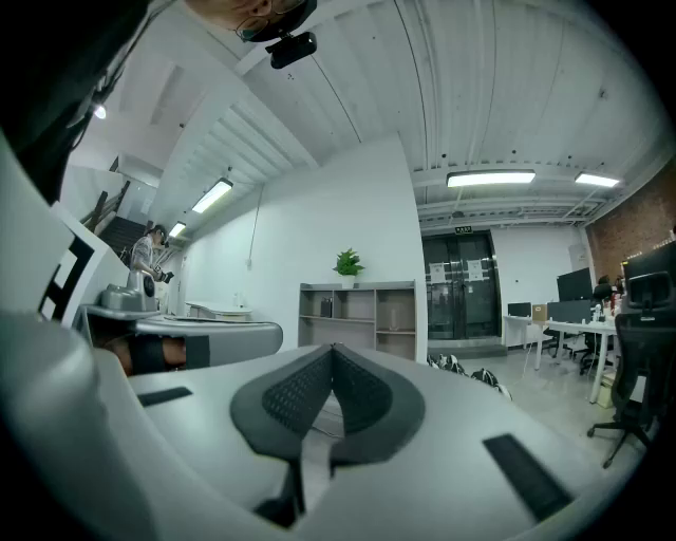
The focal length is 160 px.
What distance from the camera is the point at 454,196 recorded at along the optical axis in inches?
84.79

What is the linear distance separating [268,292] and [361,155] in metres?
1.748

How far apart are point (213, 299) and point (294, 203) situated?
204.9cm

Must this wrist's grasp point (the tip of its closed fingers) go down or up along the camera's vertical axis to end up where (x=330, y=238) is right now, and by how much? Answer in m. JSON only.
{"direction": "up", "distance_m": 0.323}

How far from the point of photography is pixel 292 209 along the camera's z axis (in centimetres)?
171.5

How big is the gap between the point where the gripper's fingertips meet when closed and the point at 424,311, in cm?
105.7

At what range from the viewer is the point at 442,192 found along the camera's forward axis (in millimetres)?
2153

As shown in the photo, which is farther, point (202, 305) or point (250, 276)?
point (250, 276)

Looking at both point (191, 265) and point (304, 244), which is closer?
point (304, 244)

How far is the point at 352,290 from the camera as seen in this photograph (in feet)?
3.531

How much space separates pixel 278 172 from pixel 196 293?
287.3 cm

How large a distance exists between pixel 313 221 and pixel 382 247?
2.476 feet

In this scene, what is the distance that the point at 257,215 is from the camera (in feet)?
6.691

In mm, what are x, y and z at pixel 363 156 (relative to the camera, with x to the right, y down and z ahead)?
(270, -1147, 1433)

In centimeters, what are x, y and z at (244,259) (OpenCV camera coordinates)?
(-125.3, -12.3, 197.1)

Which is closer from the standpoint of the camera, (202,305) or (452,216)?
(202,305)

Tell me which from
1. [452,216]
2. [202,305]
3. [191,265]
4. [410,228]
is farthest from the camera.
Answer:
[191,265]

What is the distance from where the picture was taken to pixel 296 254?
155.0 centimetres

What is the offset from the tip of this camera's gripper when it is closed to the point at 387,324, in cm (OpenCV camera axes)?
(35.1, 34.0, 94.3)

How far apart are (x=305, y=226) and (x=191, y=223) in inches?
147.37

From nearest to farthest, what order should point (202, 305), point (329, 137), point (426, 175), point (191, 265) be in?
point (202, 305) → point (329, 137) → point (426, 175) → point (191, 265)

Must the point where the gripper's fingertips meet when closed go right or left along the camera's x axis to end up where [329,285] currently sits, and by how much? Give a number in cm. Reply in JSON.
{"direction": "left", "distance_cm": 6.4}

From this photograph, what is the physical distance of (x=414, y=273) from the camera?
3.400ft

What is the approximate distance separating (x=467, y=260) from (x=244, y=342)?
4.135m

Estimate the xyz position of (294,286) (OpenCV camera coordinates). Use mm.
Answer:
(-413, 175, 1482)

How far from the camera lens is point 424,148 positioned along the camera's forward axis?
1490 mm

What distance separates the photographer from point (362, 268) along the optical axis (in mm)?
1169
